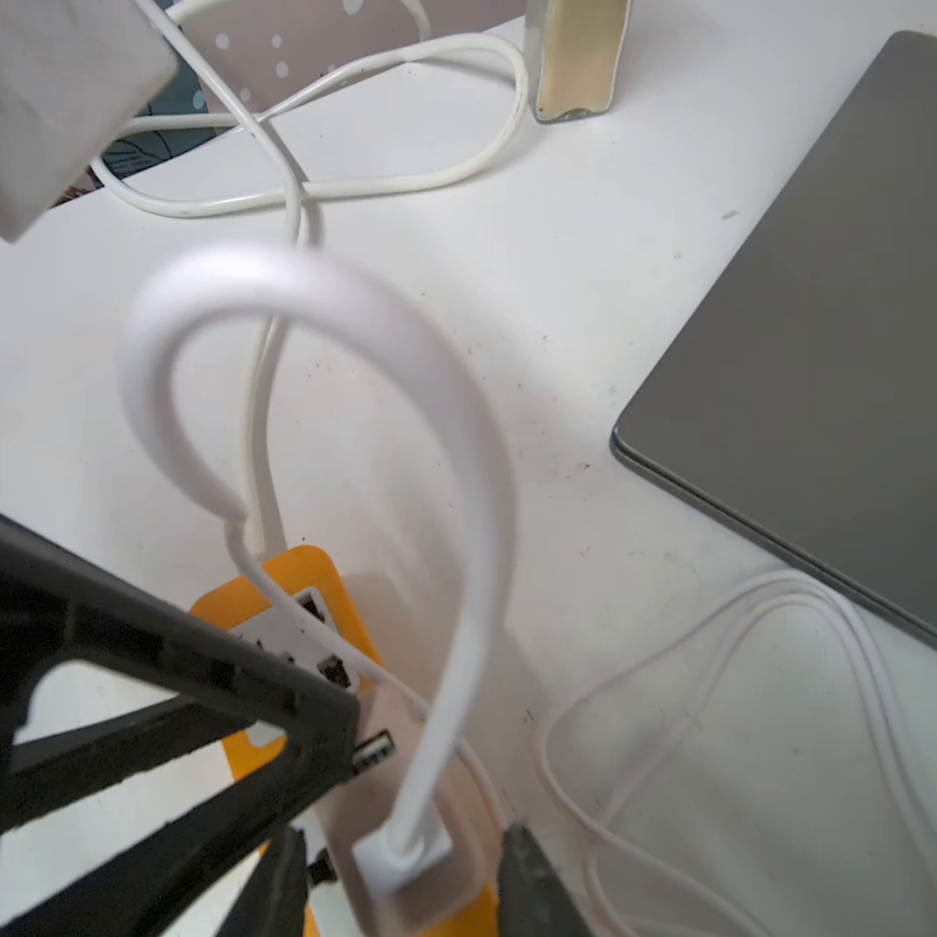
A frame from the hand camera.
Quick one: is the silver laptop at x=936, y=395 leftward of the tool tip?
Nope
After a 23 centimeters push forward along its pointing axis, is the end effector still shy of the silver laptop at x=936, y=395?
Nope
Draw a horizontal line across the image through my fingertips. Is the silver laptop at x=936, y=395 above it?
Yep
